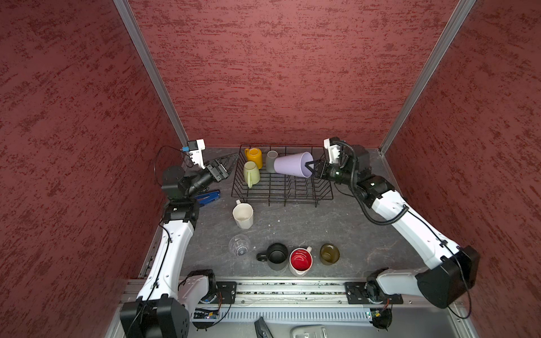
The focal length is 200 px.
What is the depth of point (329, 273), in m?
0.806
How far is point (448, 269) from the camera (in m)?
0.394
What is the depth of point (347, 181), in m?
0.617
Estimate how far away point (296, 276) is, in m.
0.796
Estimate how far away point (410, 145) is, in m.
1.044
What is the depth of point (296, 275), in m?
0.793
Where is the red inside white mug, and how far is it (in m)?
(301, 258), 0.820 m
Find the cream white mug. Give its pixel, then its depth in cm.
(243, 213), 90.2 cm
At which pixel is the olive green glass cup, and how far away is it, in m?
(330, 254), 0.841 m
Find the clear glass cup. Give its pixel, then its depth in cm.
(239, 244), 86.2 cm
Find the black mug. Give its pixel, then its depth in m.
(276, 254), 0.834 m
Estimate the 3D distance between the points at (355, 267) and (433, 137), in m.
0.649
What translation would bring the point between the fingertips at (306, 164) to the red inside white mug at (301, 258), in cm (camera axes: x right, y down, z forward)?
-0.9, 37.9, 7.2
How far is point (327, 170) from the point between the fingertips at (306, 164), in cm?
10.6
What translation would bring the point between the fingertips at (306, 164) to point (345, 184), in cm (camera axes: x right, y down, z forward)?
10.4, 6.3, -11.9
